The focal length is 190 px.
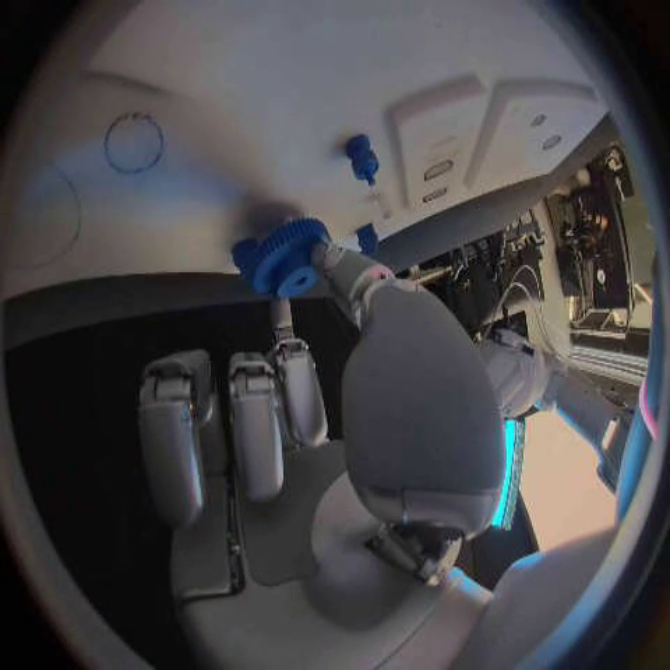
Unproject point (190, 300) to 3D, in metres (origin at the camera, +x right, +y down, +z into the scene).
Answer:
(-0.170, -0.033, 0.193)

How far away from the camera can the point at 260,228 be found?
12.3 centimetres

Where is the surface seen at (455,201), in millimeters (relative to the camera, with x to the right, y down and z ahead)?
(148, -125, 170)

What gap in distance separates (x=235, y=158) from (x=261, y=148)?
0.012 m

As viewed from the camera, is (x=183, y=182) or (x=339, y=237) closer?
(x=183, y=182)

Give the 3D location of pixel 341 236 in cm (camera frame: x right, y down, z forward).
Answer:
(1.3, -8.2, 18.8)

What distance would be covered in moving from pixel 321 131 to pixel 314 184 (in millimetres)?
35

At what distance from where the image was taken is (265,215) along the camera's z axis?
0.113 m

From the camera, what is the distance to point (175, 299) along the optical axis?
16.8 centimetres

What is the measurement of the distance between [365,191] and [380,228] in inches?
3.17

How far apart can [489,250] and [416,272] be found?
2.720 feet

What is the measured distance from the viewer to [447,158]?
94mm

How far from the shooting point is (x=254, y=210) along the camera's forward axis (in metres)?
0.102

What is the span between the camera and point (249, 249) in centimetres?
12.7

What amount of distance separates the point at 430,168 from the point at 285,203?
10.5cm

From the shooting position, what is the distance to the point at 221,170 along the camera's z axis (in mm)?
66

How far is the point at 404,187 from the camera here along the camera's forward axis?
0.423 ft

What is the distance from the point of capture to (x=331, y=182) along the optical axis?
105mm

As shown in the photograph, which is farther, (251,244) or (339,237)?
(339,237)

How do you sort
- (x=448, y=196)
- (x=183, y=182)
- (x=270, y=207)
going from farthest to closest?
1. (x=448, y=196)
2. (x=270, y=207)
3. (x=183, y=182)

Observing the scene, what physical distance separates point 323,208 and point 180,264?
4.47 inches

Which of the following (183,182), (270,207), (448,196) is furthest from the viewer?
(448,196)
